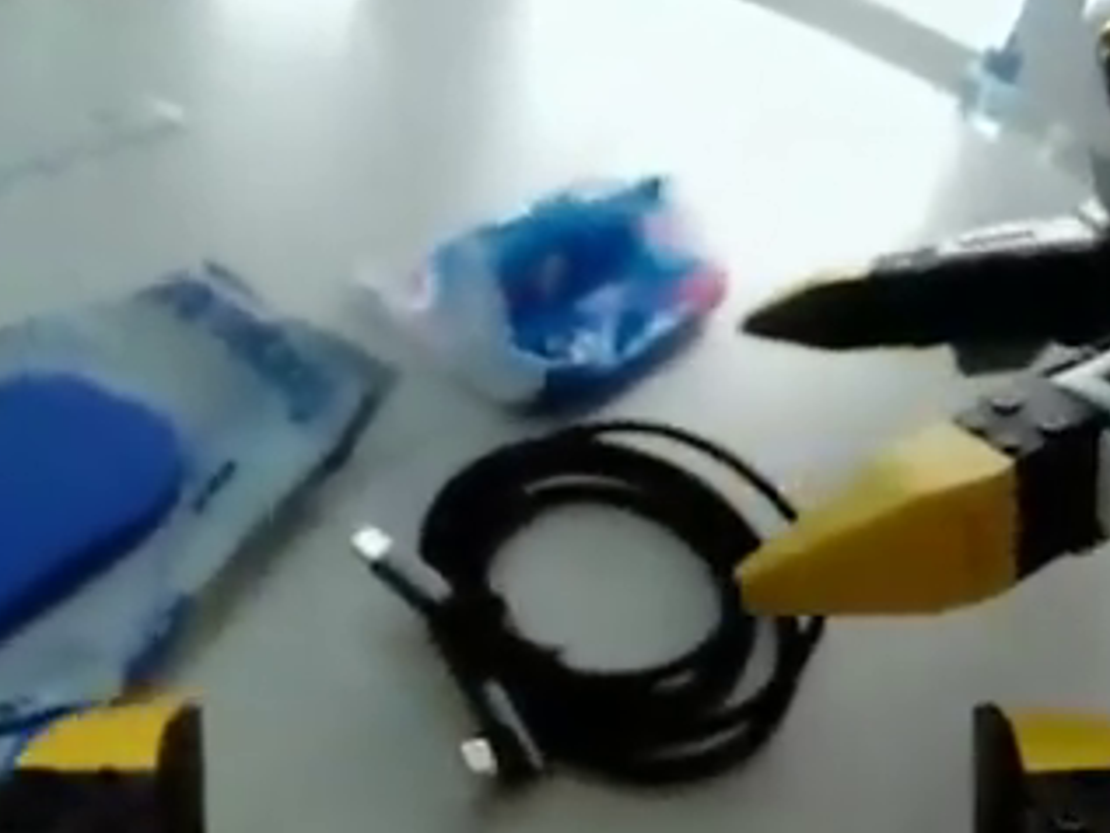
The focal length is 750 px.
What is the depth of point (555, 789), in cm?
15.1
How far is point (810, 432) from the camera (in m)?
0.282
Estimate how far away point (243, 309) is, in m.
0.216
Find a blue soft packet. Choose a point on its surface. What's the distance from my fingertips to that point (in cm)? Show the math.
Where the fingertips would meet: pixel (569, 687), depth ≈ 12.4 cm
Blue soft packet: pixel (547, 306), depth ≈ 27.2 cm
Forward = object depth - fingertip depth = 27.2 - 12.4 = 14.8 cm
Right of the fingertips ≈ -1.1 cm
Down from the fingertips ≈ -8.5 cm
Distance = sqrt(forward^2 + right^2 + down^2) = sqrt(14.8^2 + (-1.1)^2 + (-8.5)^2) = 17.1 cm
